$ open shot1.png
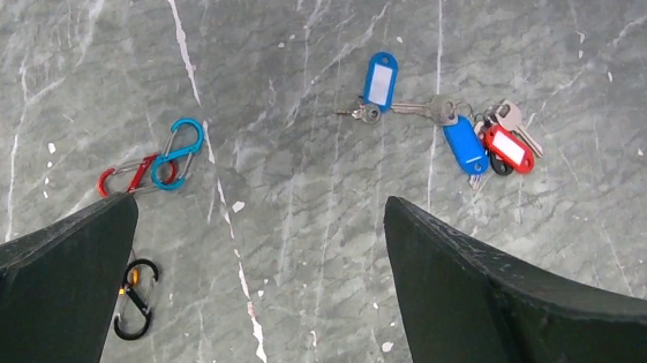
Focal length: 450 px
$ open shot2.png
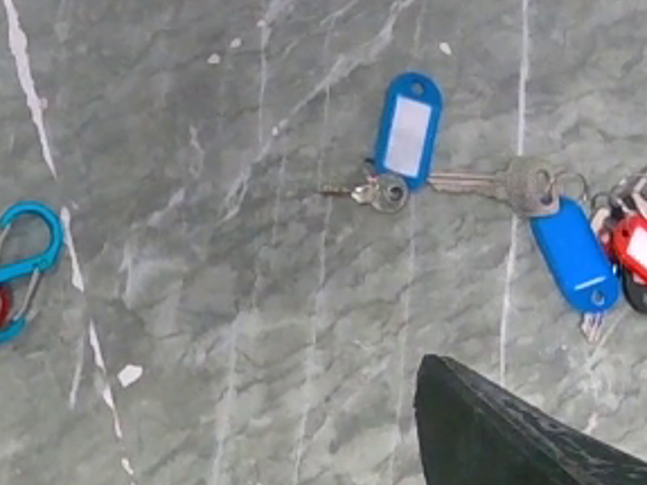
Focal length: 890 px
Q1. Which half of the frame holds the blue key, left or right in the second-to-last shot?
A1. Right

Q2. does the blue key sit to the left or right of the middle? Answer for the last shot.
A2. Right

